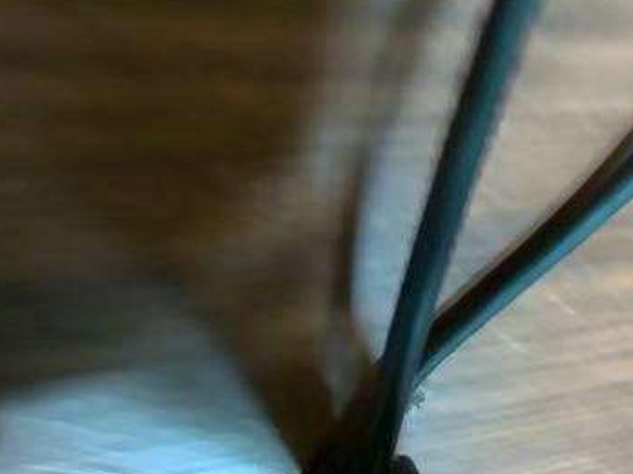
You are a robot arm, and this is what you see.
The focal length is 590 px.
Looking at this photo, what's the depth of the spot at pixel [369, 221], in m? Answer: about 0.072 m
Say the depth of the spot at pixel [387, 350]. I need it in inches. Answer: about 3.3 in
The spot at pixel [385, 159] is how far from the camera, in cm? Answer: about 6.8 cm
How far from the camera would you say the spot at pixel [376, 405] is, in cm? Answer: about 8.7 cm
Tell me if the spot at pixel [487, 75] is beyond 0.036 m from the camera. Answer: yes
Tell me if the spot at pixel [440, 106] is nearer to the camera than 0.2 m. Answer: yes
